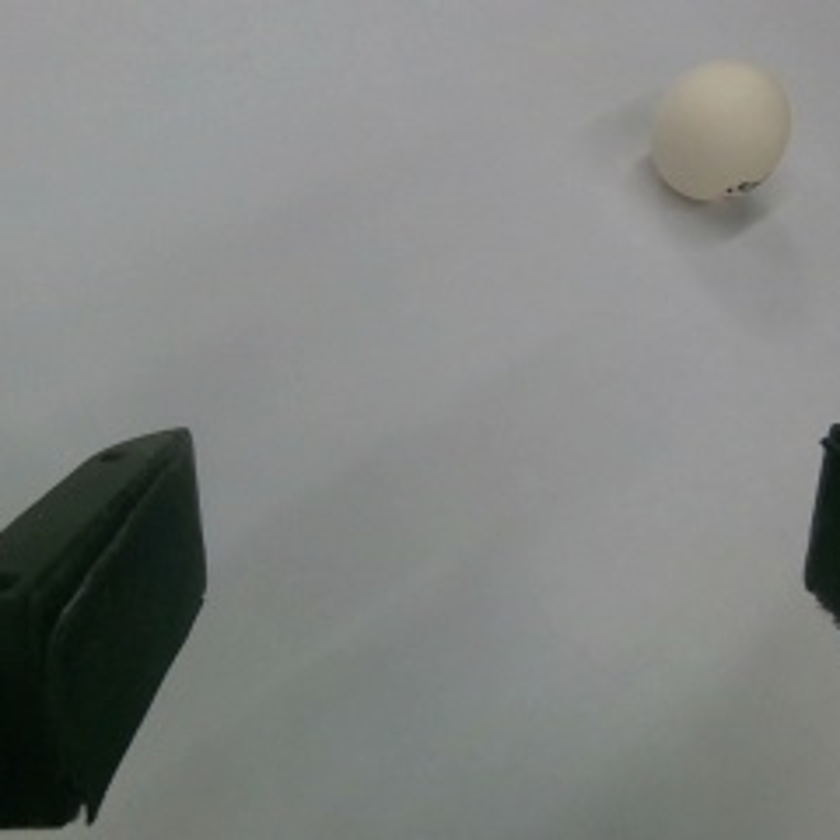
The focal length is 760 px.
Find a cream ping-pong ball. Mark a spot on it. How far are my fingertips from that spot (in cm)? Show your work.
Where the fingertips would meet: pixel (495, 470), depth ~ 11.4 cm
Cream ping-pong ball: pixel (722, 131), depth ~ 21.4 cm
Ahead = object depth - fingertip depth = 21.4 - 11.4 = 10.0 cm
Right of the fingertips ~ 7.3 cm
Down from the fingertips ~ -8.9 cm
Straight-line distance = sqrt(ahead**2 + right**2 + down**2) = sqrt(10.0**2 + 7.3**2 + (-8.9)**2) = 15.2 cm
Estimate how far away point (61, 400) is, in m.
0.187
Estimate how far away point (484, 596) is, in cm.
17.6
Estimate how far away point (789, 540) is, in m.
0.191
